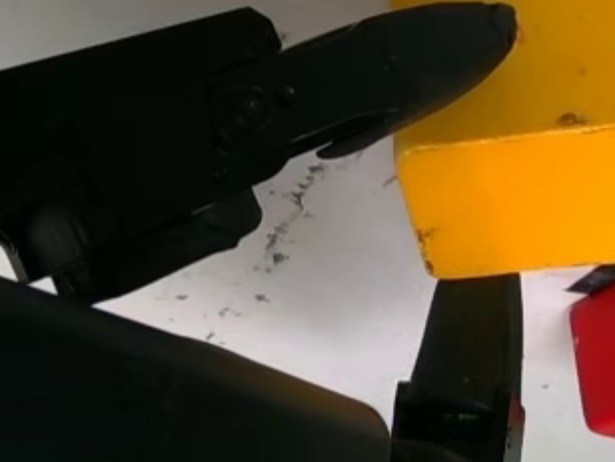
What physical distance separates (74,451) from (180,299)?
0.767ft

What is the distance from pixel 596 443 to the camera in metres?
0.416

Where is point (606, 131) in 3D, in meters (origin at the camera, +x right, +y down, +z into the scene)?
(0.049, -0.016, 0.128)

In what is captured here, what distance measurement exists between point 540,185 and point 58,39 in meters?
0.119

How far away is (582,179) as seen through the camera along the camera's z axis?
5.42 inches

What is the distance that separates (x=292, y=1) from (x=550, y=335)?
0.616 feet

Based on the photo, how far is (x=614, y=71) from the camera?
13.4 cm

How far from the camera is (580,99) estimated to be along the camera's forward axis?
131mm

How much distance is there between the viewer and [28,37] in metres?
0.190

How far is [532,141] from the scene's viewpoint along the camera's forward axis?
13.0 centimetres

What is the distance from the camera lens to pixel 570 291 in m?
0.277

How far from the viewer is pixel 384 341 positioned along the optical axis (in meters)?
0.318

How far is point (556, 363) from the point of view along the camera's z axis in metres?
0.330

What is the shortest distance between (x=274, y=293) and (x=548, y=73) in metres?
0.168

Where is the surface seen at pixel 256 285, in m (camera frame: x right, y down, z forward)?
(-0.018, 0.019, 0.283)

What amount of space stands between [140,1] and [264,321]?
156mm

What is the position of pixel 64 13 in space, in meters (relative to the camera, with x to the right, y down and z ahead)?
(-0.057, -0.051, 0.183)
